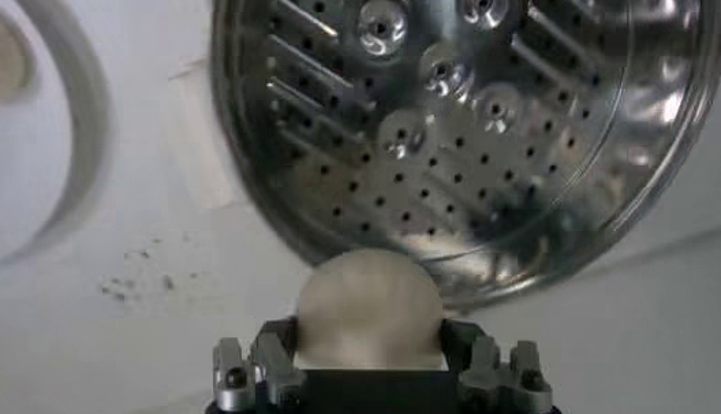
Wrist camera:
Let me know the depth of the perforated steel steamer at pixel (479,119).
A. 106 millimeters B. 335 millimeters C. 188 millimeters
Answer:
B. 335 millimeters
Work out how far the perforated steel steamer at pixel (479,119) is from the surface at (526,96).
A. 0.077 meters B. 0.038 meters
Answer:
B. 0.038 meters
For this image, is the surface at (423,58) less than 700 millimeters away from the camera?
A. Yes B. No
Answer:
A. Yes
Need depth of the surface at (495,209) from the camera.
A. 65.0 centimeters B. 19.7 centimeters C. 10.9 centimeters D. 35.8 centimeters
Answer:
D. 35.8 centimeters
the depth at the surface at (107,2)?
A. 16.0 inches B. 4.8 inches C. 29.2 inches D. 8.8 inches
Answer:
A. 16.0 inches
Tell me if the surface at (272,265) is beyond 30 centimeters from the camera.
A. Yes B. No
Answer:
A. Yes
